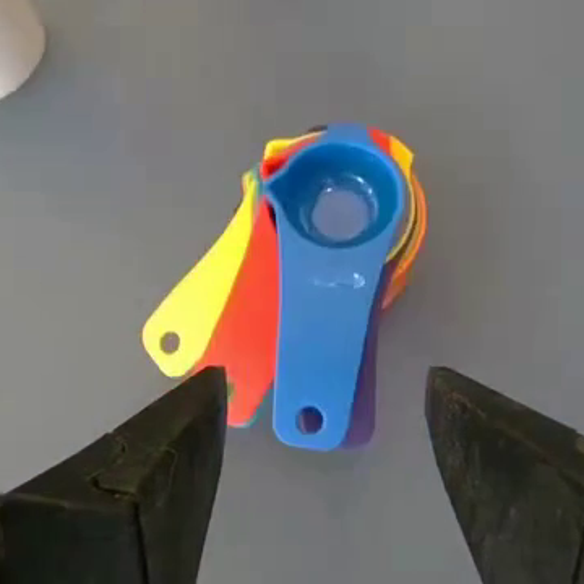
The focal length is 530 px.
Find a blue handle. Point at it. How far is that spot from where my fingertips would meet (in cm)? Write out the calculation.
Where the fingertips would meet: at (329, 389), depth ≈ 11.0 cm
Blue handle: at (331, 266), depth ≈ 21.0 cm
Forward = object depth - fingertip depth = 21.0 - 11.0 = 10.0 cm
Right of the fingertips ≈ 1.0 cm
Down from the fingertips ≈ -3.1 cm
Straight-line distance = sqrt(forward^2 + right^2 + down^2) = sqrt(10.0^2 + 1.0^2 + (-3.1)^2) = 10.5 cm
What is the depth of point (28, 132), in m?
0.355
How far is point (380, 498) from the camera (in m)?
0.239
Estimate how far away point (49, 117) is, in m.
0.357
